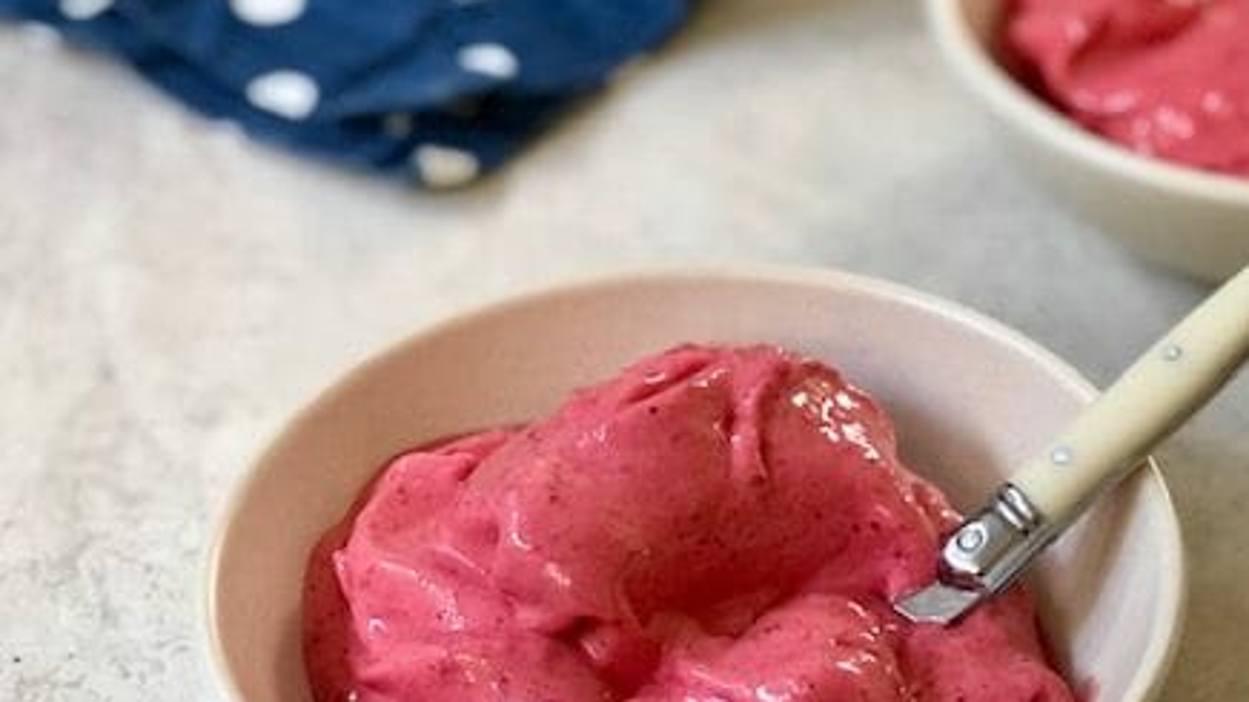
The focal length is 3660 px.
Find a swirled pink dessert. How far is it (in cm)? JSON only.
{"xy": [671, 640], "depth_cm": 54.5}
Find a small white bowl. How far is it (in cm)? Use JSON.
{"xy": [568, 348], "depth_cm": 60.3}
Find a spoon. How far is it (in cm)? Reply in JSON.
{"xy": [1147, 402], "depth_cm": 55.7}
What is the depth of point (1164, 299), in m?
0.672
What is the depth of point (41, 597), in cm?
60.5
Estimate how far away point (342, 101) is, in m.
0.701
